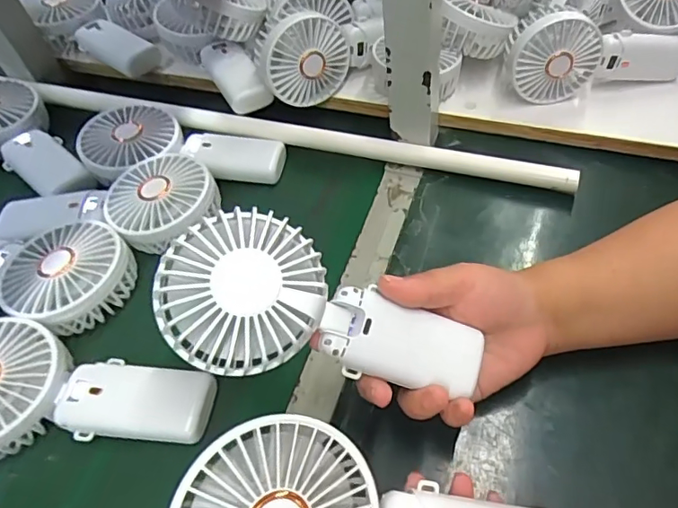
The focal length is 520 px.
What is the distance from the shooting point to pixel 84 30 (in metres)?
0.584

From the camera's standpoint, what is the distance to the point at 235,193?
0.506 m

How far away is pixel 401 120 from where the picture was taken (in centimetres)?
46.0

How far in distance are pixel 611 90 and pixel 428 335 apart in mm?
361

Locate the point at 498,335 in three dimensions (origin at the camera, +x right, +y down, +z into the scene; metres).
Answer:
(0.100, 0.050, 0.314)

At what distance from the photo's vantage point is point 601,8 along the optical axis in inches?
20.31

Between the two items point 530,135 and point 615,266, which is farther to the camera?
point 530,135

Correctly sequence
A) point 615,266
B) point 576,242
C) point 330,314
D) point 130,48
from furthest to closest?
point 130,48 > point 576,242 > point 615,266 > point 330,314

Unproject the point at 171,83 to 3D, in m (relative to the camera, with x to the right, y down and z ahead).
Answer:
(-0.181, -0.189, 0.586)

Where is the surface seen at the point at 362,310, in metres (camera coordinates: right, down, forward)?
(0.014, 0.031, 0.291)

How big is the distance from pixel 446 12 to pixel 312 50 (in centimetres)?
12.9

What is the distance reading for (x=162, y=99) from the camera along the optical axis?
54.7cm

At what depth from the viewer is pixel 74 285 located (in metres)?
0.410

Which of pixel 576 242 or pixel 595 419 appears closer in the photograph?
pixel 595 419

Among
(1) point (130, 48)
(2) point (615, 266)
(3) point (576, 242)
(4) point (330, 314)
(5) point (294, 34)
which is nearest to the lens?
(4) point (330, 314)

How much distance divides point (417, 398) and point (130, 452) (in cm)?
19.6

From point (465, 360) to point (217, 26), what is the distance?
0.398 metres

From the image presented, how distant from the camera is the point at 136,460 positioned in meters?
0.365

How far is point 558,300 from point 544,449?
96 mm

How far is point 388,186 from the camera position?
0.477 m

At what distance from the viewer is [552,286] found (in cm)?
31.8

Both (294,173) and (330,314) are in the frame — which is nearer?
(330,314)

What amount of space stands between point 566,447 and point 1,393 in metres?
0.361
